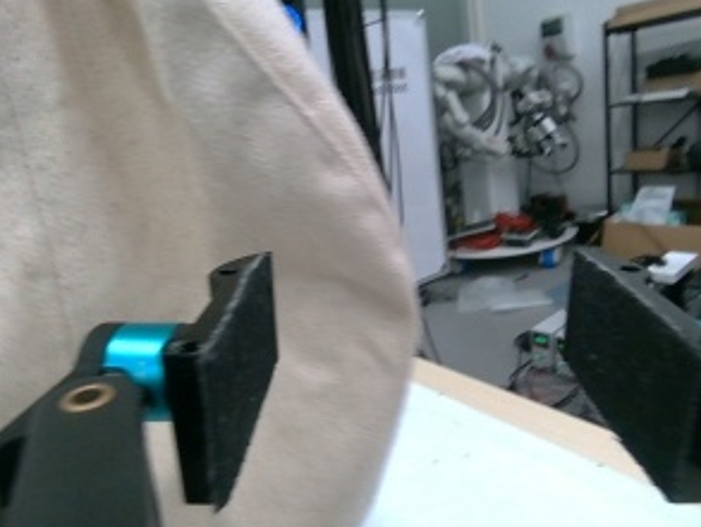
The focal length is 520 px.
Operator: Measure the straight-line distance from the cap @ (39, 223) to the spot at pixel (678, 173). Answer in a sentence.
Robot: The cap @ (39, 223) and the spot at pixel (678, 173) are 321cm apart.
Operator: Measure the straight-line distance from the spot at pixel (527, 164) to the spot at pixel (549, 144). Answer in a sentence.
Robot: The spot at pixel (527, 164) and the spot at pixel (549, 144) are 61cm apart.
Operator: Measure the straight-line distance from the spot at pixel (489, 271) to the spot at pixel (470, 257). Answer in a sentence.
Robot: The spot at pixel (489, 271) and the spot at pixel (470, 257) are 18cm apart.
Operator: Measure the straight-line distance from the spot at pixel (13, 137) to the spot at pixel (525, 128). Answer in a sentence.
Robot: The spot at pixel (13, 137) and the spot at pixel (525, 128) are 306cm apart.
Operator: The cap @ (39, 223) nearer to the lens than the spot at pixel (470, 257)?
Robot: yes
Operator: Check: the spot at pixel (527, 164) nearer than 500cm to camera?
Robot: yes
